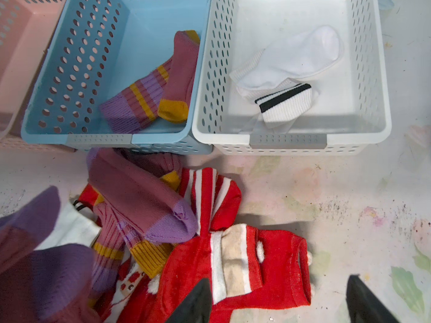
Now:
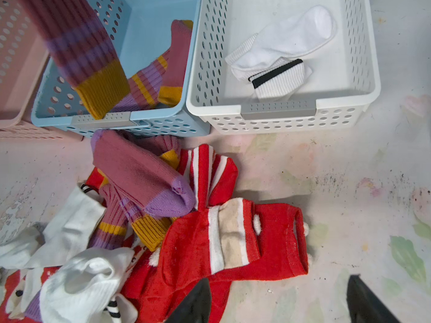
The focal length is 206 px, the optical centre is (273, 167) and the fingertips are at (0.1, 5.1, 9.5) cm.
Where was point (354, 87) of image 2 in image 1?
[361, 115]
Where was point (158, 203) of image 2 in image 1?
[159, 230]
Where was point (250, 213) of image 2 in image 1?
[254, 240]
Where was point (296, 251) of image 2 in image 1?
[300, 281]
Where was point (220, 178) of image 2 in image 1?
[223, 202]
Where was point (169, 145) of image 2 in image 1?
[170, 165]
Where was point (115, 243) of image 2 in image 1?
[112, 268]
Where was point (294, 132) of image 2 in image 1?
[299, 156]
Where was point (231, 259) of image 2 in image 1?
[233, 288]
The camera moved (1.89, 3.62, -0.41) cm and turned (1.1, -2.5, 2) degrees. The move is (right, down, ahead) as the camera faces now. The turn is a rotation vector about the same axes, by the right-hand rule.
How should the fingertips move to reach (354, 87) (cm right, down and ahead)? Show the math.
Same point in image 1: (361, 115)
Lens distortion: small, but non-square pixels can throw off triangulation
Estimated depth: about 28.3 cm
Right of the camera: about 11.2 cm
Down from the camera: about -10.3 cm
Offset = (right, down, depth) - fingertips = (11.2, -10.3, 28.3) - (0.1, 5.1, 9.5) = (11.1, -15.4, 18.8) cm
Between the fingers? no
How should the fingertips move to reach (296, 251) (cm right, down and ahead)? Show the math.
Same point in image 1: (300, 281)
Lens distortion: small
Without the rotation = (300, 281) rotated by (-1.1, 2.5, -2) degrees = (314, 286)
Disparity in y = 286 - 251 = 35 px
Pixels from centre = 286 - 167 = 119 px
Depth = (focal length * move down - pixels from centre * move ahead) / disparity = (206 * 3.62 - 119 * (-0.41)) / 35 = (745.72 - (-48.79)) / 35 = 794.51 / 35 = 22.7 cm
Right of the camera: about 2.6 cm
Down from the camera: about 8.6 cm
Offset = (right, down, depth) - fingertips = (2.6, 8.6, 22.7) - (0.1, 5.1, 9.5) = (2.5, 3.5, 13.2) cm
Between the fingers? no
